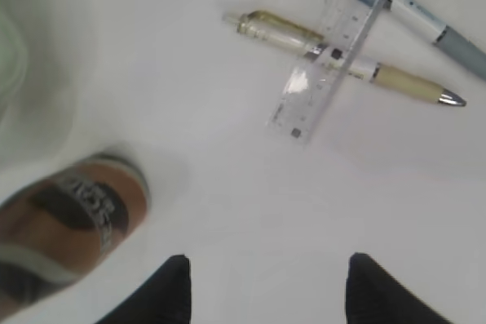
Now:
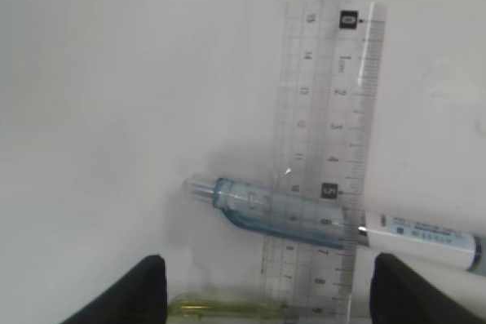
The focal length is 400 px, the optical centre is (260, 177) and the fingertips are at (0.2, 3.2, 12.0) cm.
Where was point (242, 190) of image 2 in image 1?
out of view
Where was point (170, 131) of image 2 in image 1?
out of view
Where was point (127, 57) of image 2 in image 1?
out of view
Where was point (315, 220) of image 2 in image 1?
out of view
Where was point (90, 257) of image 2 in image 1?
out of view
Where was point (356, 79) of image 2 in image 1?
out of view
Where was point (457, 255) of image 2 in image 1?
[431, 31]
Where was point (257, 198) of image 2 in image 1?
out of view
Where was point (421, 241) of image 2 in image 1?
[416, 16]
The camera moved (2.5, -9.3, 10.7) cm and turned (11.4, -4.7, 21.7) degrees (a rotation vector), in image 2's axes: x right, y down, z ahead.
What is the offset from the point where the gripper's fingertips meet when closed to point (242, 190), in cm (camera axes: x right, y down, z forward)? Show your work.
Same point in image 1: out of view, so can't triangulate
Estimated depth: about 13.1 cm
Right of the camera = (x - centre x) * depth / focal length = (242 - 260) * 13.1 / 400 = -0.6 cm
Down from the camera = (y - centre y) * depth / focal length = (190 - 177) * 13.1 / 400 = 0.4 cm
Offset = (right, down, depth) - fingertips = (-0.6, 0.4, 13.1) - (0.2, 3.2, 12.0) = (-0.8, -2.8, 1.1) cm
Between the fingers? no
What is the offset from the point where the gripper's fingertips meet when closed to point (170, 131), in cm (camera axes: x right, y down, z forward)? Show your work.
Same point in image 1: out of view, so can't triangulate
Estimated depth: about 13.7 cm
Right of the camera = (x - centre x) * depth / focal length = (170 - 260) * 13.7 / 400 = -3.1 cm
Down from the camera = (y - centre y) * depth / focal length = (131 - 177) * 13.7 / 400 = -1.6 cm
Offset = (right, down, depth) - fingertips = (-3.1, -1.6, 13.7) - (0.2, 3.2, 12.0) = (-3.3, -4.8, 1.7) cm
Between the fingers? no
